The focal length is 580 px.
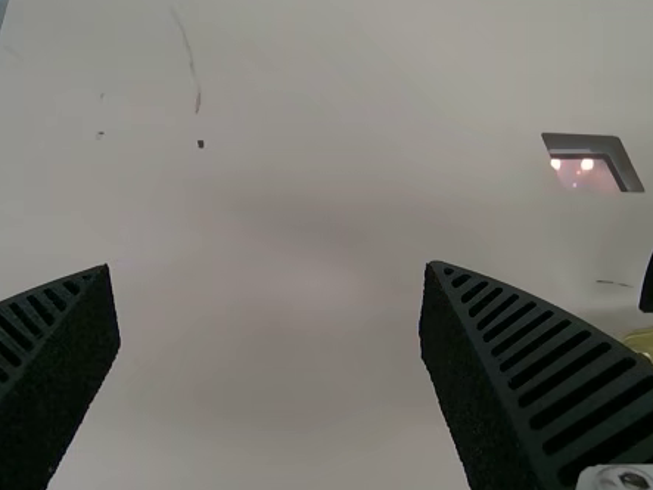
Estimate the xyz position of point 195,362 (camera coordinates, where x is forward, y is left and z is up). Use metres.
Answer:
(0.269, 0.062, -0.056)

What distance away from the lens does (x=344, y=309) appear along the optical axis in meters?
0.30

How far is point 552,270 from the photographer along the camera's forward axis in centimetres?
34.0

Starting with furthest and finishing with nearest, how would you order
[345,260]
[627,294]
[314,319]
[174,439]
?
1. [627,294]
2. [345,260]
3. [314,319]
4. [174,439]

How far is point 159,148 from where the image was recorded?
338mm

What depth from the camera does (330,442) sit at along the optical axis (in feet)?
0.85

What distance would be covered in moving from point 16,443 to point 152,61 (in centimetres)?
33.3

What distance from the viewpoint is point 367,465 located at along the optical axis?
0.26 m

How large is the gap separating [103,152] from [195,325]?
12.3 centimetres

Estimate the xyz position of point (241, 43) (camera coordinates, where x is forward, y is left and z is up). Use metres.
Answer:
(0.403, 0.060, 0.139)

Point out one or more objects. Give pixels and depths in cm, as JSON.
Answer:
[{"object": "small square cutout", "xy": [594, 166], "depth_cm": 40.1}]

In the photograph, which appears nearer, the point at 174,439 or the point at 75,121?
the point at 174,439

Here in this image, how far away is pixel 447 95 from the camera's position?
41.2cm

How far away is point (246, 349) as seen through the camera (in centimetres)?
27.7

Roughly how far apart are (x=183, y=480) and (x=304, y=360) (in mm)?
78

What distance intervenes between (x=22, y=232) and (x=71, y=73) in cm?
12.3

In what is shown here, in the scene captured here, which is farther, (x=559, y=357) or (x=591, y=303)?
(x=591, y=303)

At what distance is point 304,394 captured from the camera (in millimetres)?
269
